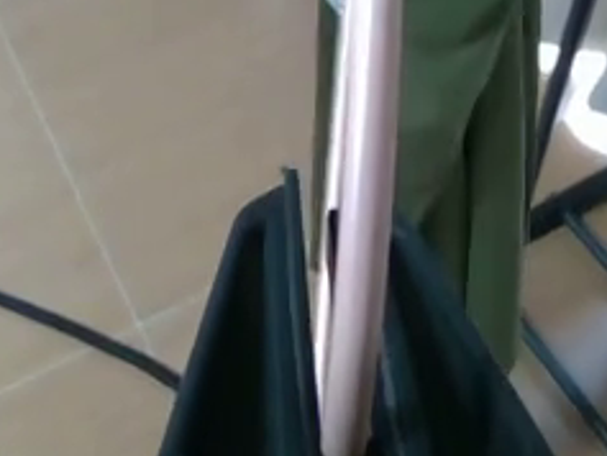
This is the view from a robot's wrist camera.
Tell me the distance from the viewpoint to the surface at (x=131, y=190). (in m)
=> 1.27
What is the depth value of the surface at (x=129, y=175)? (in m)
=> 1.29
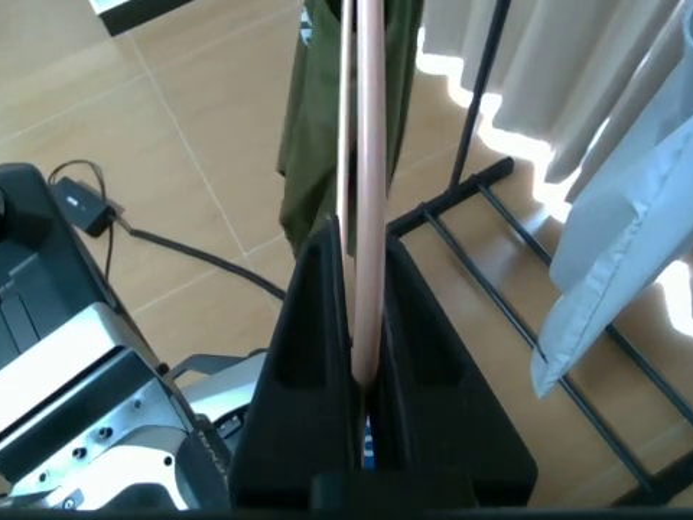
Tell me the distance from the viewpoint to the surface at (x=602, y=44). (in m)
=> 0.88
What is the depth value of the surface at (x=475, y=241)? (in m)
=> 1.13
